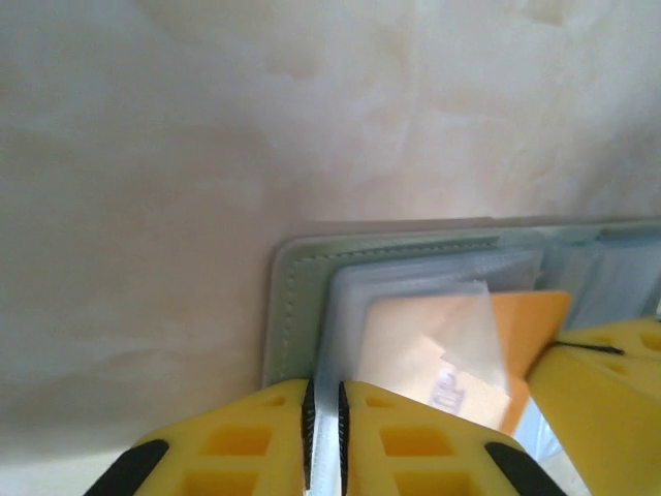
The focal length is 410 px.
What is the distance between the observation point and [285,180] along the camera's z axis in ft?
0.239

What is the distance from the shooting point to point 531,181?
102 millimetres

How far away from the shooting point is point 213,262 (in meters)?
0.074

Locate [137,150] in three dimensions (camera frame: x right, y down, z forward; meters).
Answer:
(-0.028, -0.015, 0.060)

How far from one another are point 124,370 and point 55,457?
22mm

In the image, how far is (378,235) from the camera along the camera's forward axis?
0.088 m

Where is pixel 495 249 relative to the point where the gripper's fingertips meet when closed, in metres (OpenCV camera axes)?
(0.043, -0.035, 0.011)

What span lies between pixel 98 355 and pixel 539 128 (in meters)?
0.105

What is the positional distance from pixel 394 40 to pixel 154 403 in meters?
0.083

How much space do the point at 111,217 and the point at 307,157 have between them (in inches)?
1.33

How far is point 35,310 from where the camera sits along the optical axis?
2.52 inches

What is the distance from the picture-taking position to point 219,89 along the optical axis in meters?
0.062

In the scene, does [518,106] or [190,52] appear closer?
[190,52]

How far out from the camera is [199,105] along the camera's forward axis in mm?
61

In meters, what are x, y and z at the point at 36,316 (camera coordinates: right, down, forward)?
(-0.046, 0.010, 0.065)

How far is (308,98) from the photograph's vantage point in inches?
2.69

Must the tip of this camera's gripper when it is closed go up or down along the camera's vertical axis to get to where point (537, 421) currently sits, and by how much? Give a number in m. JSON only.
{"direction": "down", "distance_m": 0.027}

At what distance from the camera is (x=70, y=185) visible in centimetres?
5.9

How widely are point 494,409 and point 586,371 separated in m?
0.028

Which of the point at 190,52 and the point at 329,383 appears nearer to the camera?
the point at 190,52

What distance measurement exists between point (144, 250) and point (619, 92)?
0.117 meters

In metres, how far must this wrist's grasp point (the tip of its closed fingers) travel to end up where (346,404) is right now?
0.015

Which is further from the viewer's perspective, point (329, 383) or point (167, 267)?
point (329, 383)

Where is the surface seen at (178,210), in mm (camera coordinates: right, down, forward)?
(-24, -7, 67)

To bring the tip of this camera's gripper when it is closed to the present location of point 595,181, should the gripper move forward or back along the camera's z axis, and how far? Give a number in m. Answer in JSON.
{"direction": "forward", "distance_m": 0.020}
